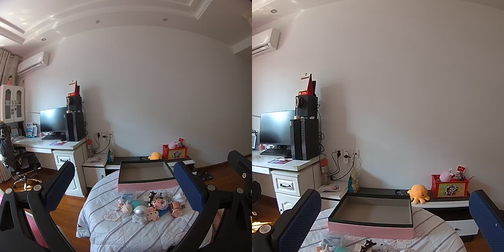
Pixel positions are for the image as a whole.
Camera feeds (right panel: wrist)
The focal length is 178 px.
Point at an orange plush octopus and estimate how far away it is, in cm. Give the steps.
Pixel: (418, 193)
Edge pixels: (414, 184), (423, 204)
Apparent span = √((423 - 414)² + (204 - 184)²) = 22 px
Actual span ≈ 18.2 cm
Distance from the camera = focal length × actual span / apparent span = 178 × 18.2 / 22 = 147.3 cm
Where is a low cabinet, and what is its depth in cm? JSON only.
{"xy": [443, 204], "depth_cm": 138.3}
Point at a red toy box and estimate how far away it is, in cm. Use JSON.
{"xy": [449, 189], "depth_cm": 150.8}
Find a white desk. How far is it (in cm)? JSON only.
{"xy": [262, 161], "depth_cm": 130.4}
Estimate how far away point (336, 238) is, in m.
0.438
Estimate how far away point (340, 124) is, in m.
1.723
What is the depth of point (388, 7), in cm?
159.4
